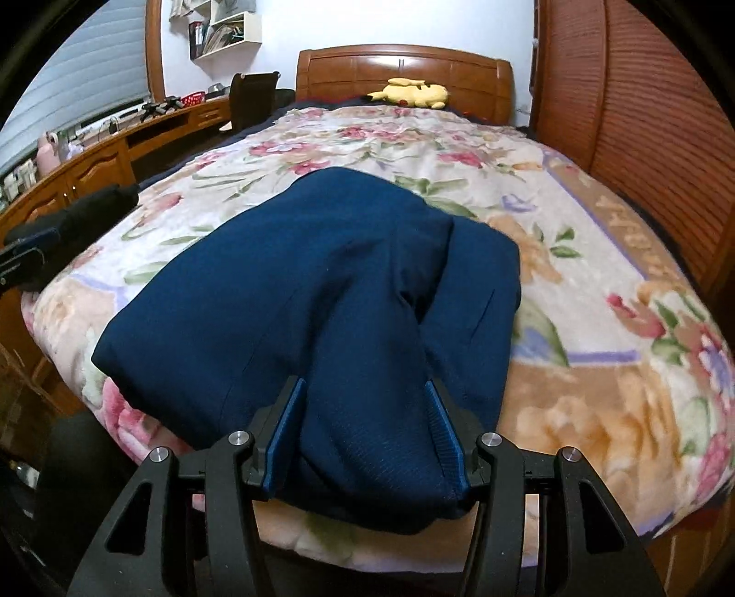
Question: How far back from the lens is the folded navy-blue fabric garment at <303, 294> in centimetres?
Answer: Approximately 14 cm

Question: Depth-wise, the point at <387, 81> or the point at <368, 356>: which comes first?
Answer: The point at <368, 356>

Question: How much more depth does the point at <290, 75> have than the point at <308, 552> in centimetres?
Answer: Approximately 134 cm

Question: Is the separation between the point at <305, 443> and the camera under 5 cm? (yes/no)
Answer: No

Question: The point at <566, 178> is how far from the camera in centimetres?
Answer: Approximately 46 cm

